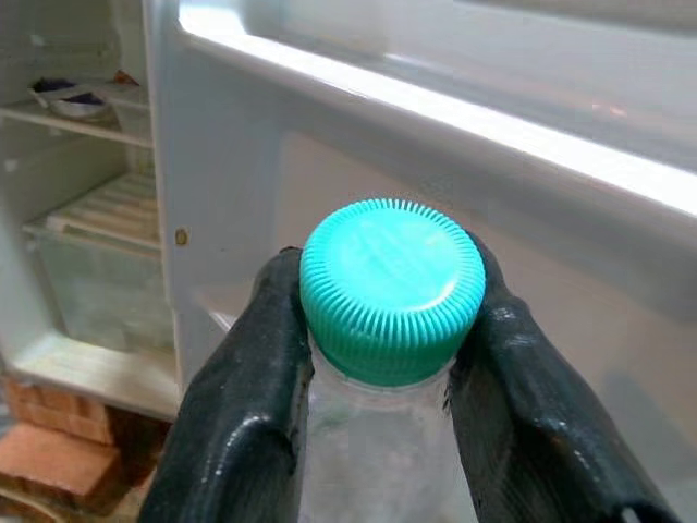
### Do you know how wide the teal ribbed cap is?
30 millimetres

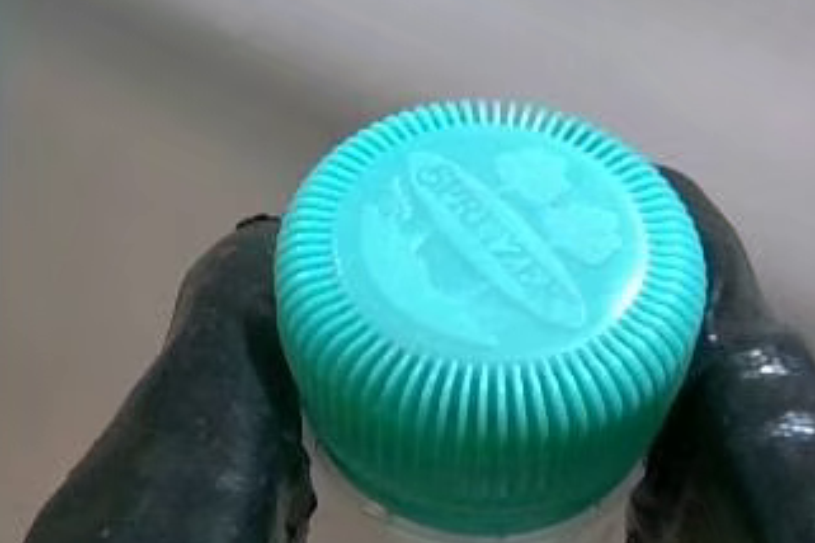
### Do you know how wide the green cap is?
31 millimetres

